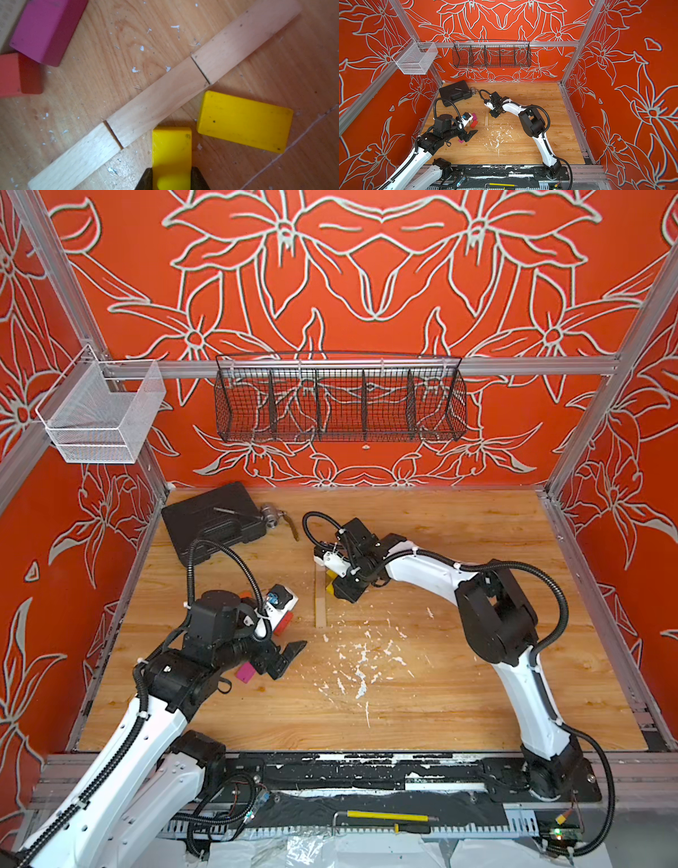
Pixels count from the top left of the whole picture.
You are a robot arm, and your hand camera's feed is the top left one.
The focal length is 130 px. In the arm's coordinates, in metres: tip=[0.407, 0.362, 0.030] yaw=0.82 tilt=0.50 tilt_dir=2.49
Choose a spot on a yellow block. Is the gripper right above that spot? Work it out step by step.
Yellow block: pixel (171, 147)
Spot straight below the gripper: (173, 174)
Offset right in the image ≈ -0.001 m
Offset up in the image ≈ 0.021 m
Image right, in the arm's axes = (cos(yaw), sin(yaw)) = (cos(0.82), sin(0.82)) = (0.682, 0.731)
Image up, in the arm's axes = (-sin(yaw), cos(yaw)) = (-0.731, 0.682)
Move = offset right × image right + offset up × image up = -0.001 × (0.682, 0.731) + 0.021 × (-0.731, 0.682) = (-0.016, 0.014) m
Target = tip + move = (0.407, 0.362) + (-0.016, 0.014) = (0.391, 0.376) m
Distance to move = √((-0.016)² + 0.014²) = 0.021 m
Lined up (within 0.02 m)? 0.021 ≥ 0.02, so no
